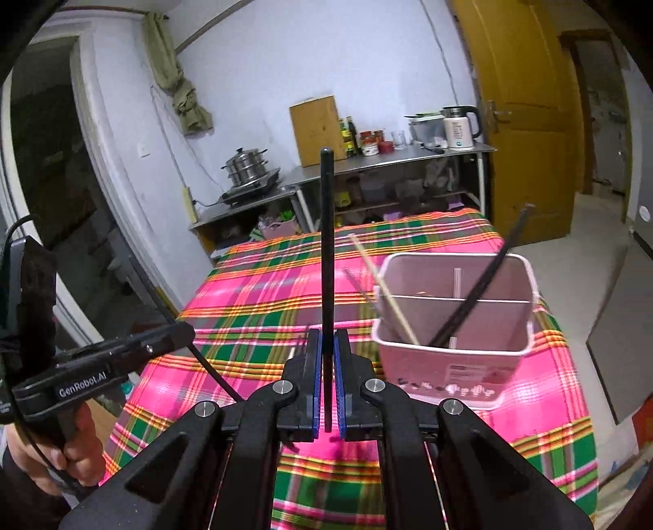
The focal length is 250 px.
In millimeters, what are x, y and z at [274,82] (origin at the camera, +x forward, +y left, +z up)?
(1280, 325, 1256)

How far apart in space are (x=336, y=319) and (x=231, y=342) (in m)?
0.198

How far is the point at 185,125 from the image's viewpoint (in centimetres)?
134.3

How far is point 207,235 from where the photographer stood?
4.980 ft

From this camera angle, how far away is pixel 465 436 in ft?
0.169

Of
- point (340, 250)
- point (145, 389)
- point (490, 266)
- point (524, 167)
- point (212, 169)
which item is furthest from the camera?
point (212, 169)

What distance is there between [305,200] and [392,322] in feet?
3.995

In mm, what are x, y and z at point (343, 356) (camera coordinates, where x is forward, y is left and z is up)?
(98, -8, -34)

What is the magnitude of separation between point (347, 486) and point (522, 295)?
0.256 meters

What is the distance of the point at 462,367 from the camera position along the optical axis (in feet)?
0.606

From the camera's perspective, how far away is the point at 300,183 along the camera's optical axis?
124.0 centimetres

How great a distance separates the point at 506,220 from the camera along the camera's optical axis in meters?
1.274

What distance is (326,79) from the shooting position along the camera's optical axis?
1247mm

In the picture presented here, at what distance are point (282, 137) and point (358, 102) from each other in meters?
0.562

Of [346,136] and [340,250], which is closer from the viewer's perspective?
[340,250]

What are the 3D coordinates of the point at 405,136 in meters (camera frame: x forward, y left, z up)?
(1.396, -0.525, 0.888)

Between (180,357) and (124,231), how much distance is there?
1.215 metres

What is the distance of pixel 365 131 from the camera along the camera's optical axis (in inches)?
55.84

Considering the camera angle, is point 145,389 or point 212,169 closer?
point 145,389

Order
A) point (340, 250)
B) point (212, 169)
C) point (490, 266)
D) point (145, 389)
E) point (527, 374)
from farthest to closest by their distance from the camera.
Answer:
point (212, 169)
point (340, 250)
point (145, 389)
point (527, 374)
point (490, 266)

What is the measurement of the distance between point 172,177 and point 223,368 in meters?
1.379

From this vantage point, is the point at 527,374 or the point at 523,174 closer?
the point at 527,374

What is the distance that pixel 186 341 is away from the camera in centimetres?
16.0
